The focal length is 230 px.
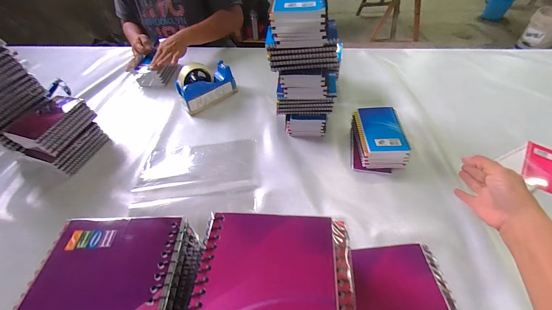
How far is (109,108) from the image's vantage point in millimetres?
612

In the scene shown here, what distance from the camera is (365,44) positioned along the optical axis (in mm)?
2019

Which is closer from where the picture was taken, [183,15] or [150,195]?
[150,195]

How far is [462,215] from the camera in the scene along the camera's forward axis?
0.421m

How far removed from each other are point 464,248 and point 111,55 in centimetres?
115.5

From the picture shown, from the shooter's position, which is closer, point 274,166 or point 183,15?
point 274,166

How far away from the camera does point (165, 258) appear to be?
14.7 centimetres

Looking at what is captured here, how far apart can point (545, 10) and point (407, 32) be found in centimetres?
92.8

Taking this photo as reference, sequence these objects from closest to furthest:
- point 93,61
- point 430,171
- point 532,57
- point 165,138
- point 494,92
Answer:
point 430,171 < point 165,138 < point 494,92 < point 532,57 < point 93,61

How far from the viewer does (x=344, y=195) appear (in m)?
0.476

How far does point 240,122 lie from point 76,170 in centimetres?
39.7

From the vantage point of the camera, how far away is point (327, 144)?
56.8 cm

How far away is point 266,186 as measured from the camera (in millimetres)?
493

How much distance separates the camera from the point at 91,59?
2.791 feet

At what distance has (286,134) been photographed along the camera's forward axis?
0.576m

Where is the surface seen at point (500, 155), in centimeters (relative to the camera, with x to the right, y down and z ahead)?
(47.9, 0.1, 50.1)

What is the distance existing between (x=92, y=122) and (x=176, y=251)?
0.570 metres

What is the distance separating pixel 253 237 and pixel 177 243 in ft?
0.165

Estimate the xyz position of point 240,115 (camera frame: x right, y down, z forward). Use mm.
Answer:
(-98, -108, 644)

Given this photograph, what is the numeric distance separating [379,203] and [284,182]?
0.636ft

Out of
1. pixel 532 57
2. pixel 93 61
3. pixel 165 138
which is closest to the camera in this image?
pixel 165 138

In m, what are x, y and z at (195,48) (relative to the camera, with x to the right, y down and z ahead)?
(-0.272, -0.360, 0.795)

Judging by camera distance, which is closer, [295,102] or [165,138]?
[295,102]
